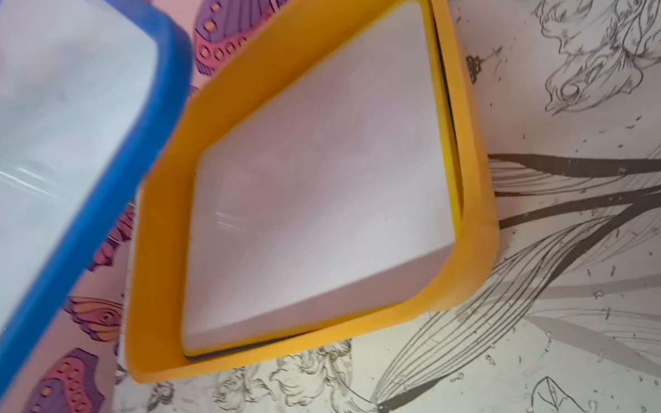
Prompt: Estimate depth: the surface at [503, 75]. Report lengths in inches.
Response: It's about 10 in away.

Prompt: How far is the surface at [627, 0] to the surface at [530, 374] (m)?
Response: That's roughly 0.20 m.

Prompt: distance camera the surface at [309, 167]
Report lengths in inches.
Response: Looks like 13 in.

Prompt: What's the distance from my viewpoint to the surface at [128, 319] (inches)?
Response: Estimated at 15 in.

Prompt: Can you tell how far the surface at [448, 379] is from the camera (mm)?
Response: I'd estimate 212 mm.

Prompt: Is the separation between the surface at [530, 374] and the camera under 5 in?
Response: No

